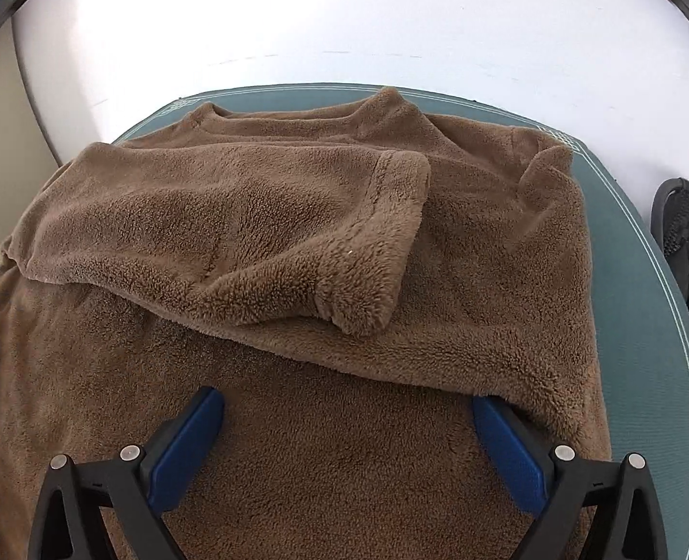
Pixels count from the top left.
### What is the depth separation between point [269, 133] and point [402, 44], the farther of the two? A rough figure will do.
Roughly 9 inches.

### Point [278, 483] and point [124, 361]: distance? A rough figure will do.
Roughly 3 inches.

### Looking at this photo, what's the depth of point [224, 387]? A rough figure will do.
Roughly 4 inches.

### Point [275, 77] is how far from the camera? A rough figure will do.
Roughly 21 inches.

### Say the depth of point [124, 361]. A rough figure will do.
Roughly 4 inches.

